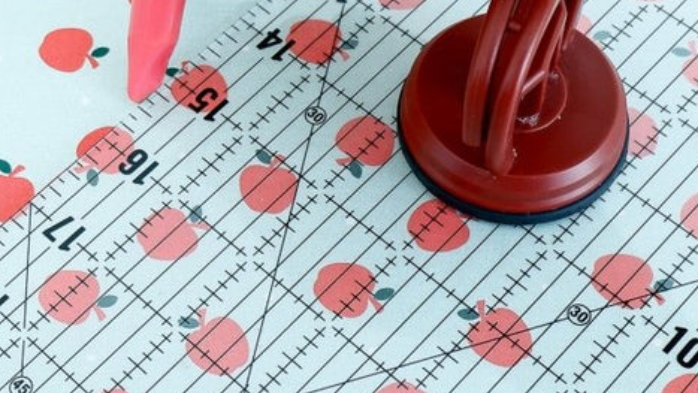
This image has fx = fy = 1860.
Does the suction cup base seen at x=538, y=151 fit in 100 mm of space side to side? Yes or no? Yes
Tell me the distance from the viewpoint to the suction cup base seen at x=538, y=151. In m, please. 0.474 m
